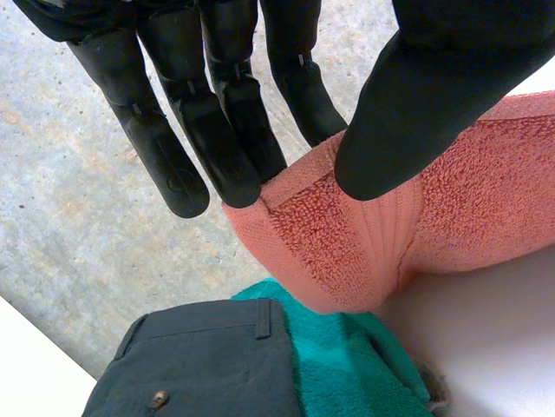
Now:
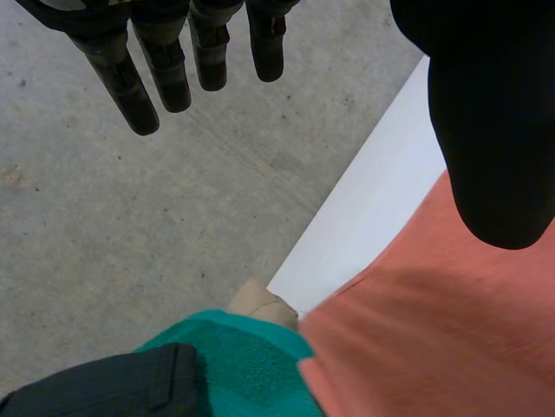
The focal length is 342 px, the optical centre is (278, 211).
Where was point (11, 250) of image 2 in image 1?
[124, 212]
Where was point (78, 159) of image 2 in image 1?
[182, 144]
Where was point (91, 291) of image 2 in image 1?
[179, 255]
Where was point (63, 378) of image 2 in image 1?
[187, 309]
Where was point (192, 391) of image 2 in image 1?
[285, 331]
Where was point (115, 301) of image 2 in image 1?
[196, 267]
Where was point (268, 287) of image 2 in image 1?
hidden
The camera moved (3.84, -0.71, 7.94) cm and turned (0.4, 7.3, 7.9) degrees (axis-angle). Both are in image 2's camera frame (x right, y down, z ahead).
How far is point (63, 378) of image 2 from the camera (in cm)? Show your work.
Match in image 1: (187, 309)
Lens distortion: small
Without the rotation = (187, 309) rotated by (-0.4, -7.3, -7.9) degrees = (154, 331)
Disparity in x = 154 - 63 = 91 px
Pixels from centre = 154 - 278 = -124 px
Depth = (focal length · move right - pixels from centre · move ahead) / disparity = (342 · 3.84 - (-124) · 7.94) / 91 = (1313.28 - (-984.56)) / 91 = 2297.84 / 91 = 25.3 cm
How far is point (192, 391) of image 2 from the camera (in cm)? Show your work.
Match in image 1: (285, 331)
Lens distortion: small
Without the rotation = (285, 331) rotated by (-0.4, -7.3, -7.9) degrees = (258, 335)
Disparity in x = 258 - 192 = 66 px
Pixels from centre = 258 - 278 = -20 px
Depth = (focal length · move right - pixels from centre · move ahead) / disparity = (342 · 3.84 - (-20) · 7.94) / 66 = (1313.28 - (-158.8)) / 66 = 1472.08 / 66 = 22.3 cm
